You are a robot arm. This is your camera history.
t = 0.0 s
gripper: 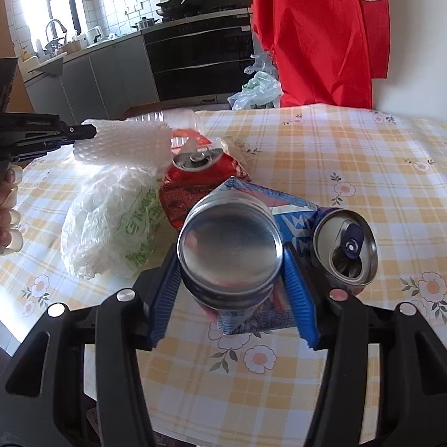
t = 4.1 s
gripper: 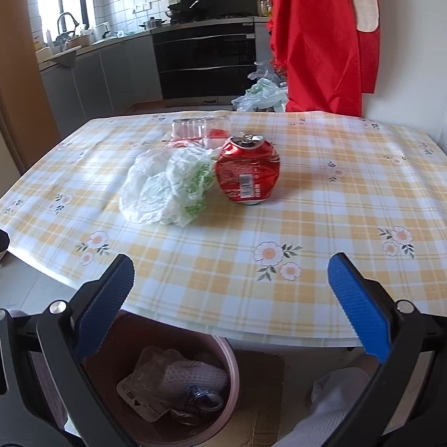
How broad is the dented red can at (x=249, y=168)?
~4.0 in
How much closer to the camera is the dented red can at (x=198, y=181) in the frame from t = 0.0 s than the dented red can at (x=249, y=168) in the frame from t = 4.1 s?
5.5 in
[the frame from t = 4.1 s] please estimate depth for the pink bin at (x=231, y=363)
~11.3 in
